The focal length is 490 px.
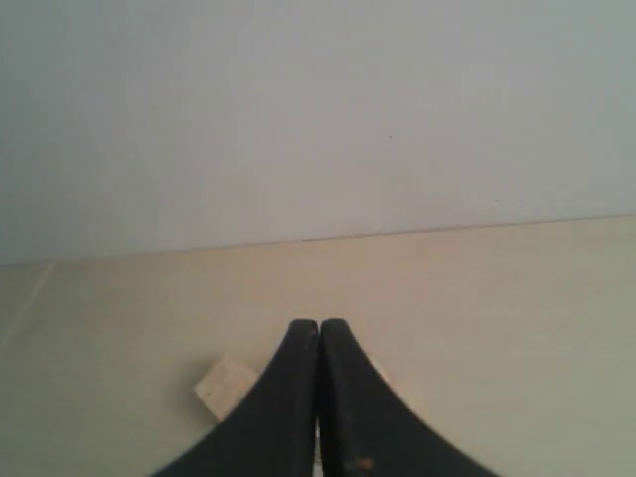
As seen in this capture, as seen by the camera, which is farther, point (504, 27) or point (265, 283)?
point (265, 283)

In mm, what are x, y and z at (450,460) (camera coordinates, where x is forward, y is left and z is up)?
(65, -18, -32)

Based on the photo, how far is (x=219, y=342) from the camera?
0.687 meters

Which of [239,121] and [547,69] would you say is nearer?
[547,69]

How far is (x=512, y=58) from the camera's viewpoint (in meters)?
0.449

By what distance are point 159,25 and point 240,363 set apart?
418mm

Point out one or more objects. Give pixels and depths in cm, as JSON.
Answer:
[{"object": "cube", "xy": [225, 387], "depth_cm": 60.3}]

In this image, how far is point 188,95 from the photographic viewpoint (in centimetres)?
57.6

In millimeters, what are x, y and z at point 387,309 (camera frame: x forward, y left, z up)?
(609, -87, -113)

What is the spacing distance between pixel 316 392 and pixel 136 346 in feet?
2.374

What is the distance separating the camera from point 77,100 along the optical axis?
0.625 meters

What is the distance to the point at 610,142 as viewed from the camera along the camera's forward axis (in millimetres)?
490

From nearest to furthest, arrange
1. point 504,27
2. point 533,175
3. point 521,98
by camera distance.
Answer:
point 504,27 < point 521,98 < point 533,175

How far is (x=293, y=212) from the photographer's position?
27.62 inches

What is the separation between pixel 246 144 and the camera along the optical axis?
24.20 inches

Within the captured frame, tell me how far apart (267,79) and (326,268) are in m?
0.284

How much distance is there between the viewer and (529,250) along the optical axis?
1.914 ft

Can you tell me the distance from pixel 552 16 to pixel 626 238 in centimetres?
27.3
